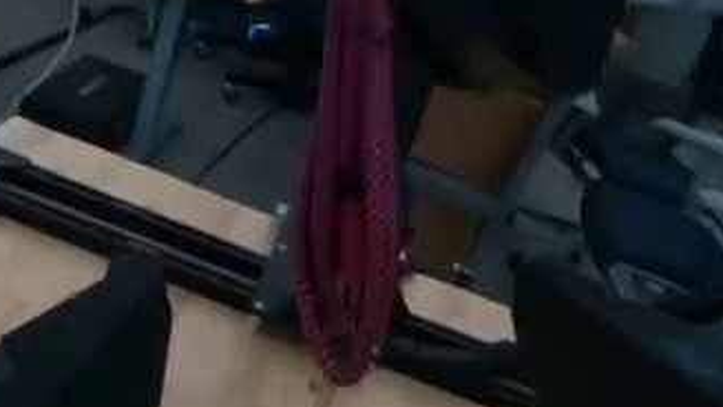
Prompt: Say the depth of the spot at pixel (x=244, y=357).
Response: 60.3 centimeters.

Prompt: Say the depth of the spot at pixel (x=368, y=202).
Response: 13.6 centimeters.

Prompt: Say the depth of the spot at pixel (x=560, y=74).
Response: 17.5 centimeters.

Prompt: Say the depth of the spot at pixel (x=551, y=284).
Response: 10.0 centimeters.

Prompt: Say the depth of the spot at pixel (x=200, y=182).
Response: 245.3 centimeters.

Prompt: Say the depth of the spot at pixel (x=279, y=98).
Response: 341.2 centimeters.

